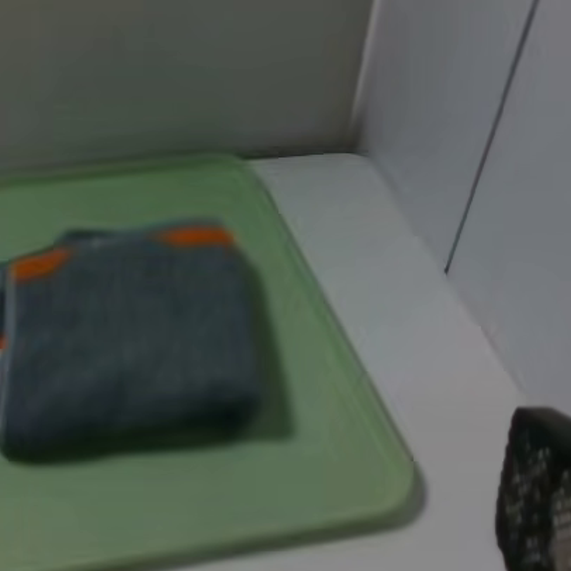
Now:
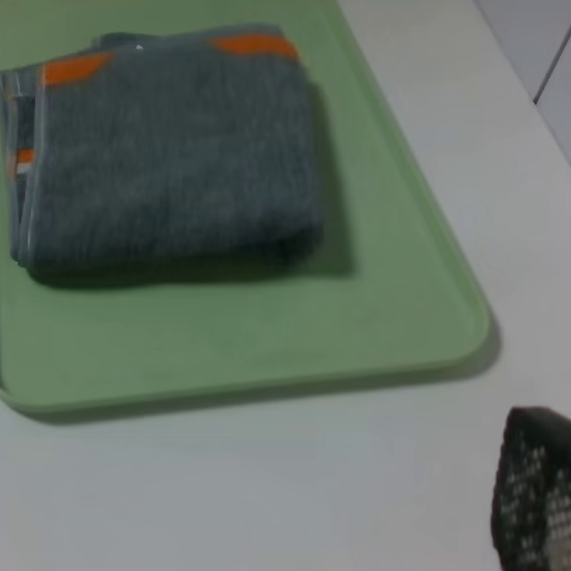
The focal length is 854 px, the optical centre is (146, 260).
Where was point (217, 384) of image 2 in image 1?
[174, 547]
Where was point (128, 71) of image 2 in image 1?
[86, 264]
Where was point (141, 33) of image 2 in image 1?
[99, 227]
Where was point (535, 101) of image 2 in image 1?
[445, 270]
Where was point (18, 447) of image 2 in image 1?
out of view
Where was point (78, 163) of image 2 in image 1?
[43, 350]
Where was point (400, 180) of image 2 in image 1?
[330, 348]
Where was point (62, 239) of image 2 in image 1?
[31, 419]
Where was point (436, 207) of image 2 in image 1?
[362, 371]
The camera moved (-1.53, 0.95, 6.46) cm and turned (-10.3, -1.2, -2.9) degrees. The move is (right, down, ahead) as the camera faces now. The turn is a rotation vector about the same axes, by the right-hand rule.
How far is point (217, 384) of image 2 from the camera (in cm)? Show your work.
Match in image 1: (174, 547)
Lens distortion: small
Without the rotation = (174, 547) rotated by (10.3, 1.2, 2.9) degrees = (180, 386)
Shift in x = 180 - 217 = -37 px
Pixels from centre = 180 - 146 = 34 px
Depth = (focal length * move right - pixels from centre * move ahead) / shift = (854 * (-1.53) - 34 * 6.46) / (-37) = (-1306.62 - 219.64) / (-37) = -1526.26 / (-37) = 41.3 cm
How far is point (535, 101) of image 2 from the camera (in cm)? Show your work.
Match in image 1: (445, 270)
Lens distortion: small
Without the rotation = (445, 270) rotated by (10.3, 1.2, 2.9) degrees = (472, 131)
Shift in x = 472 - 535 = -63 px
Pixels from centre = 472 - 146 = 326 px
Depth = (focal length * move right - pixels from centre * move ahead) / shift = (854 * (-1.53) - 326 * 6.46) / (-63) = (-1306.62 - 2105.96) / (-63) = -3412.58 / (-63) = 54.2 cm
